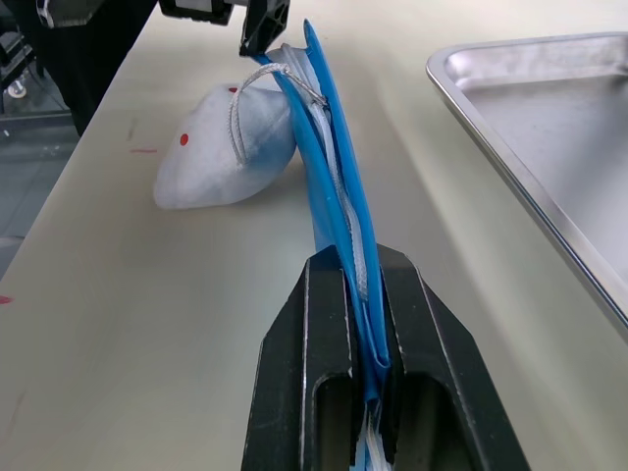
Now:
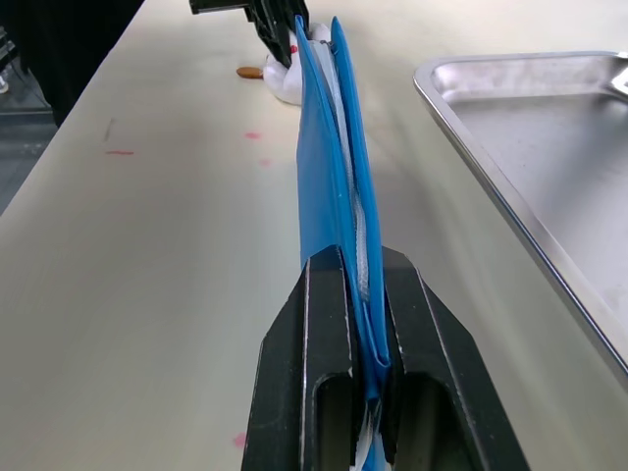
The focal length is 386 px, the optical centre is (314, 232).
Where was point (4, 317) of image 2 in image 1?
[48, 308]
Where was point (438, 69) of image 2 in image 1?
[451, 56]
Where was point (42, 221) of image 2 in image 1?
[76, 218]
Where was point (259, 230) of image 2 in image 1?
[281, 221]
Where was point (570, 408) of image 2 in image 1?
[590, 385]
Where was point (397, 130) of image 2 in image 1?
[412, 119]
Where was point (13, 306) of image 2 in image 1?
[55, 298]
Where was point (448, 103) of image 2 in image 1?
[462, 91]
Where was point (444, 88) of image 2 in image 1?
[457, 76]
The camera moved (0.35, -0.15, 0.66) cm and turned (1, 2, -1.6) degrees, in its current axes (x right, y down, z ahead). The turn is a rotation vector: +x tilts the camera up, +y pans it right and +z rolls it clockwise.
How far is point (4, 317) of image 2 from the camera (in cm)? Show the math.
In image 1: (48, 308)
Lens distortion: small
Without the rotation = (48, 308) rotated by (-1, -2, 1.6) degrees = (24, 309)
Shift in x = 24 - 4 = 20 px
Pixels from centre = 24 - 314 = -290 px
Depth = (focal length * move right - pixels from centre * move ahead) / shift = (386 * 0.35 - (-290) * 0.66) / 20 = (135.1 - (-191.4)) / 20 = 326.5 / 20 = 16.3 cm
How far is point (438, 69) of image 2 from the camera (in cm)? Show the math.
In image 1: (451, 56)
Lens distortion: small
Without the rotation = (451, 56) rotated by (-1, -2, 1.6) degrees = (440, 70)
Shift in x = 440 - 438 = 2 px, too small to triangulate
Estimated depth: about 25.8 cm
